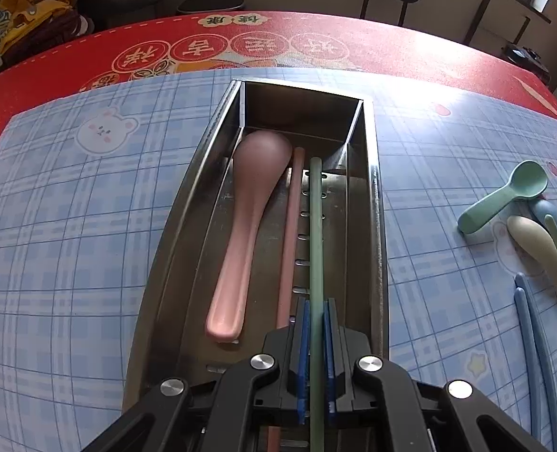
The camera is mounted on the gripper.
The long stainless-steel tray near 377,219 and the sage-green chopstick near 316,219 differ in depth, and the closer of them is the long stainless-steel tray.
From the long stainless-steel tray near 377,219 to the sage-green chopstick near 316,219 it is 36 millimetres.
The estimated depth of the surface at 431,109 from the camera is 254 millimetres.
